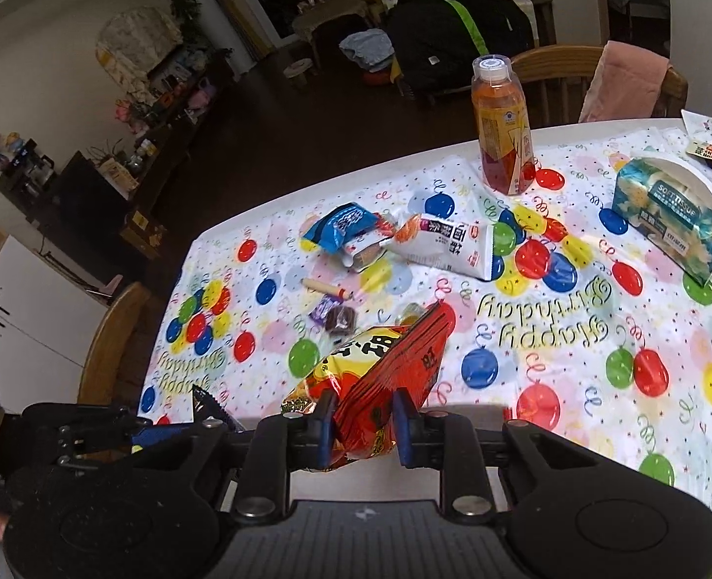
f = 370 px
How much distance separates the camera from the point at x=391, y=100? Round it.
Around 209 centimetres
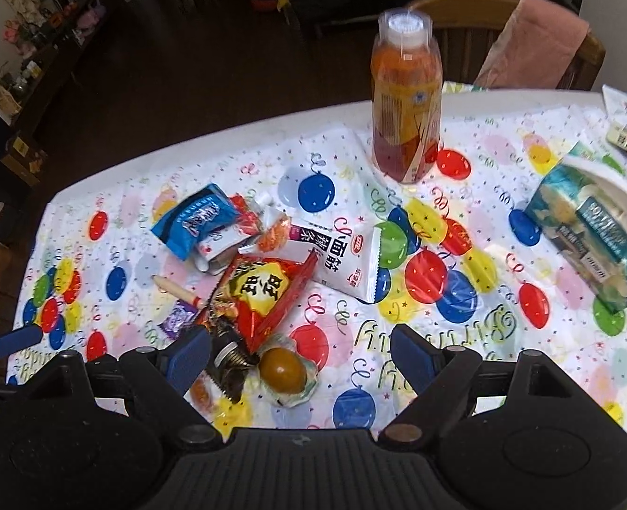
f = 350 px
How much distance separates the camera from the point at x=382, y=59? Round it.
Around 26 centimetres
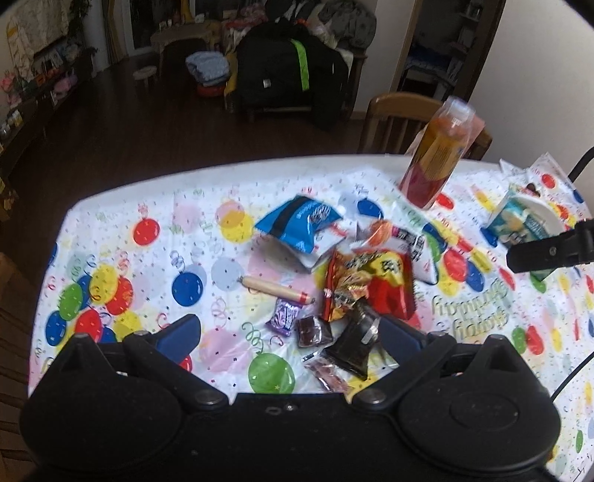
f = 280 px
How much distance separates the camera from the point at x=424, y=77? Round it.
Around 256 centimetres
